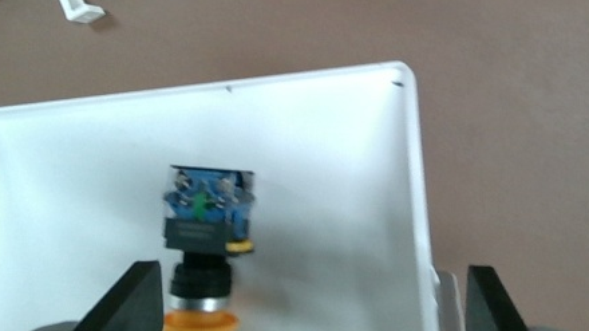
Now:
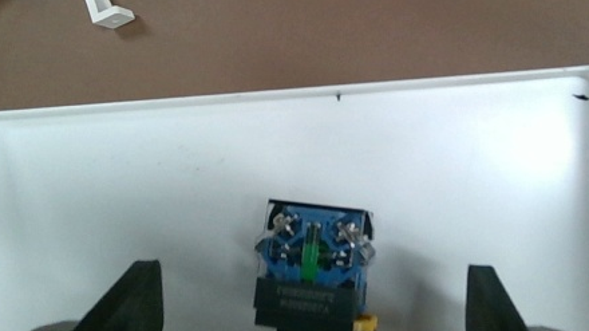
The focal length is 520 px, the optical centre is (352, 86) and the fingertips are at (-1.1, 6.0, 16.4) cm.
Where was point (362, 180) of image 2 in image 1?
[246, 148]
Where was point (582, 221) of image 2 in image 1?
[388, 175]
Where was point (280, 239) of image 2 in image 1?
[179, 191]
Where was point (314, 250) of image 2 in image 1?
[202, 198]
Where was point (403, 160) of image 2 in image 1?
[275, 132]
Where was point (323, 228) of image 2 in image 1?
[207, 183]
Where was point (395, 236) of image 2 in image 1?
[270, 186]
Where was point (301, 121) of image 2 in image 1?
[204, 108]
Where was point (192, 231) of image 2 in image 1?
[132, 190]
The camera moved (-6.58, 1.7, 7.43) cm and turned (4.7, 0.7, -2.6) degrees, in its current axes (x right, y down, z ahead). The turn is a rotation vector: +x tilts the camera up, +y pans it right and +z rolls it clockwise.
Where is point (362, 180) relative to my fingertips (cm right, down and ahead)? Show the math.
Match in image 1: (246, 148)
Lens distortion: small
With the camera's turn undone = (246, 148) rotated by (-4.7, -0.7, 2.6) degrees = (234, 187)
Parallax in x = 234 − 362 = -128 px
Pixels from centre = 234 − 352 = -118 px
Depth = (focal length × move right − pixels from centre × move ahead) ÷ parallax = (520 × (-6.58) − (-118) × 7.43) ÷ (-128) = (-3421.6 − (-876.74)) ÷ (-128) = -2544.86 ÷ (-128) = 19.9 cm
Right of the camera = (x − centre x) × depth ÷ focal length = (362 − 352) × 19.9 ÷ 520 = 0.4 cm
Down from the camera = (y − centre y) × depth ÷ focal length = (180 − 86) × 19.9 ÷ 520 = 3.6 cm
Offset = (right, down, depth) − fingertips = (0.4, 3.6, 19.9) − (-1.1, 6.0, 16.4) = (1.5, -2.4, 3.5) cm
If I closed now, would that point be between the fingertips? no
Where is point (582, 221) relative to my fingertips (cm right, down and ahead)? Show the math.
Match in image 1: (388, 175)
Lens distortion: small
With the camera's turn undone = (388, 175) rotated by (-4.7, -0.7, 2.6) degrees = (377, 221)
Parallax in x = 377 − 582 = -205 px
Pixels from centre = 377 − 352 = 25 px
Depth = (focal length × move right − pixels from centre × move ahead) ÷ parallax = (520 × (-6.58) − 25 × 7.43) ÷ (-205) = (-3421.6 − 185.75) ÷ (-205) = -3607.35 ÷ (-205) = 17.6 cm
Right of the camera = (x − centre x) × depth ÷ focal length = (582 − 352) × 17.6 ÷ 520 = 7.8 cm
Down from the camera = (y − centre y) × depth ÷ focal length = (221 − 86) × 17.6 ÷ 520 = 4.6 cm
Offset = (right, down, depth) − fingertips = (7.8, 4.6, 17.6) − (-1.1, 6.0, 16.4) = (8.9, -1.4, 1.2) cm
If I closed now, would that point be between the fingertips? no
